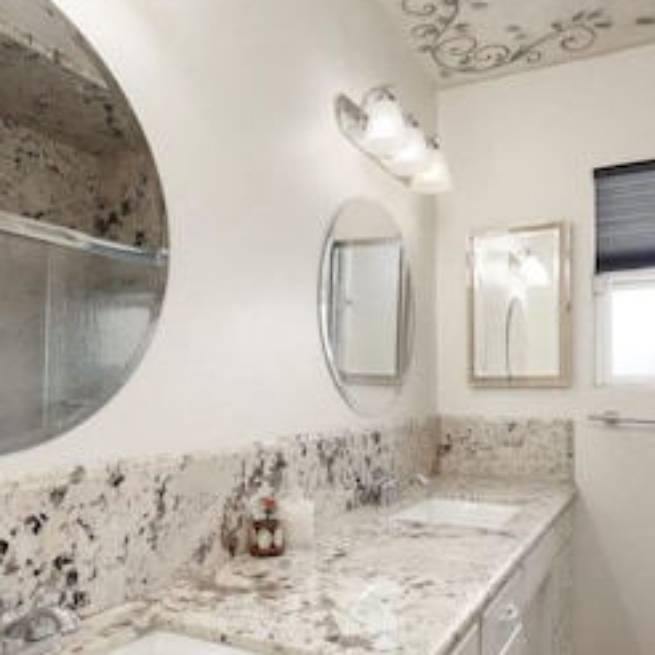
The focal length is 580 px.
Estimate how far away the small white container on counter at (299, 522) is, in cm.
135.2
